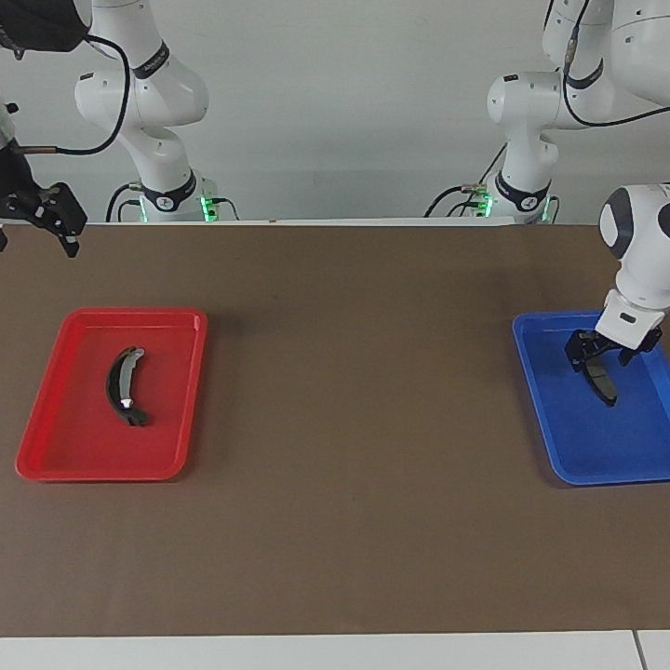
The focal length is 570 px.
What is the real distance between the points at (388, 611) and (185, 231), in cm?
84.8
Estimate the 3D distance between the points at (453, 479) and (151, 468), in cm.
48.4
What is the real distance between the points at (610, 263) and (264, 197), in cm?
119.4
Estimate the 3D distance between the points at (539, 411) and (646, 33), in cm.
57.8
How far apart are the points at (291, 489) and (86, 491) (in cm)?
32.1
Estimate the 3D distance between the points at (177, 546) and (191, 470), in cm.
11.8
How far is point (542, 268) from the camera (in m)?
1.177
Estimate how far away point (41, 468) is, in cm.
90.5
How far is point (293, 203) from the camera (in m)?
2.007
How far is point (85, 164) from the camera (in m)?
1.829
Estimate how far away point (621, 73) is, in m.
0.804
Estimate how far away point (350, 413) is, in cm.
98.2
